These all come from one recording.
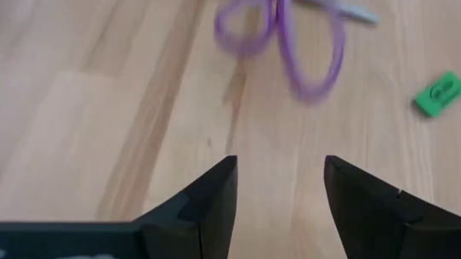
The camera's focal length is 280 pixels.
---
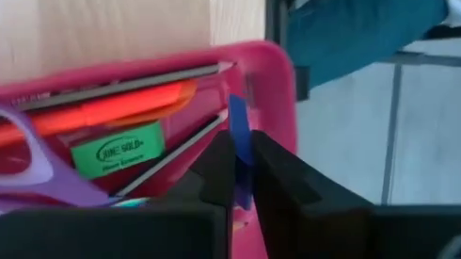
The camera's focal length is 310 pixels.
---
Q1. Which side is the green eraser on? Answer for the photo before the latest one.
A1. Right.

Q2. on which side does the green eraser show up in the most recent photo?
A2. Left.

